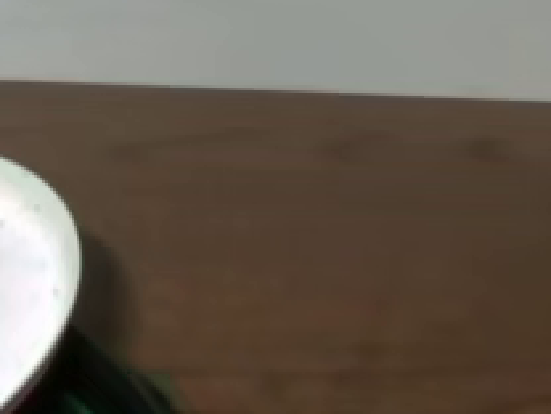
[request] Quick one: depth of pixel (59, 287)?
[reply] 13.3 inches
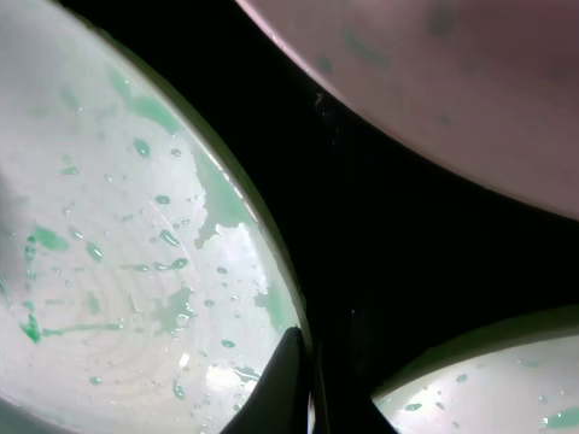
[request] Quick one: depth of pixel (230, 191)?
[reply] 3.6 inches
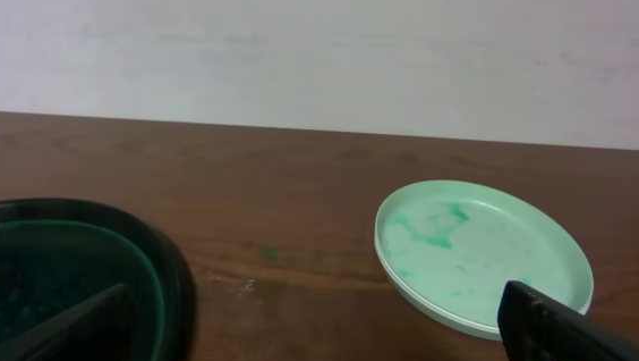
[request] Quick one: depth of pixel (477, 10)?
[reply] 20.5 inches
